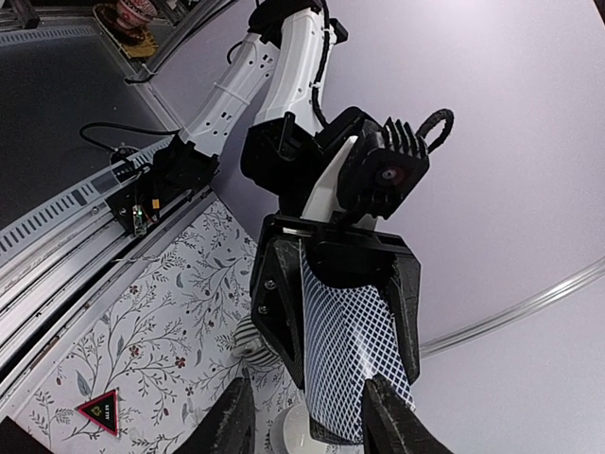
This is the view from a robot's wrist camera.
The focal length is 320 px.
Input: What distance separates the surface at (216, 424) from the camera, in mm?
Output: 65 millimeters
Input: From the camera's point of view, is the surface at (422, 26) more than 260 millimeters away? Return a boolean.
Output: True
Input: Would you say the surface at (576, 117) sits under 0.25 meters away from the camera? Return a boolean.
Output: False
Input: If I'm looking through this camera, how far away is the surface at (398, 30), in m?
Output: 0.519 meters
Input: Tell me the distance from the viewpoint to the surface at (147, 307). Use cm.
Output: 43.3 centimeters
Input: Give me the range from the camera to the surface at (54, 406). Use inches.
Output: 9.9 inches
